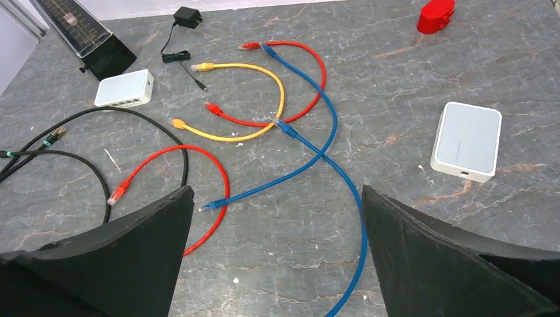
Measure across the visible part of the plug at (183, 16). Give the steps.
Physical span ≈ 5.8 cm
Endpoints: (174, 14), (201, 21)
Span in the image = √((201 − 174)² + (21 − 14)²) = 28 px
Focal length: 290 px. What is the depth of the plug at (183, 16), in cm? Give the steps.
Distance from the camera = focal length × physical span ÷ span in the image = 290 × 5.8 ÷ 28 = 60.1 cm
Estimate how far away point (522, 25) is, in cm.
46.9
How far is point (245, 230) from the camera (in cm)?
39.1
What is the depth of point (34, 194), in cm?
49.0
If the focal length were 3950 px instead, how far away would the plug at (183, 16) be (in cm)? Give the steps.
Distance from the camera = focal length × physical span ÷ span in the image = 3950 × 5.8 ÷ 28 = 818.2 cm
